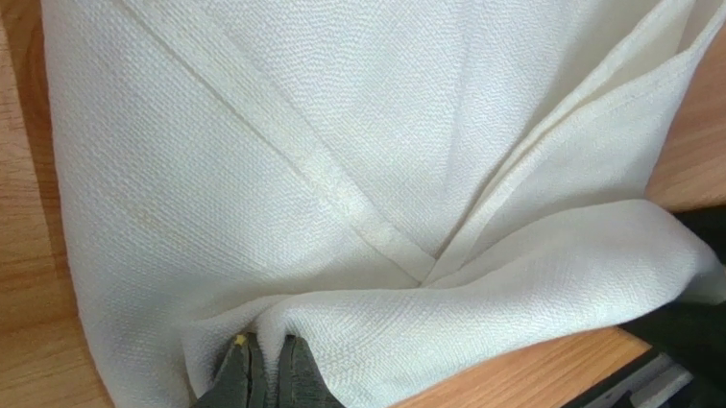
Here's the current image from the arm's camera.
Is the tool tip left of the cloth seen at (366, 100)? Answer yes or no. Yes
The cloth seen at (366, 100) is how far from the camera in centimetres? The z-distance from the camera to the cloth seen at (366, 100) is 15.6 cm.
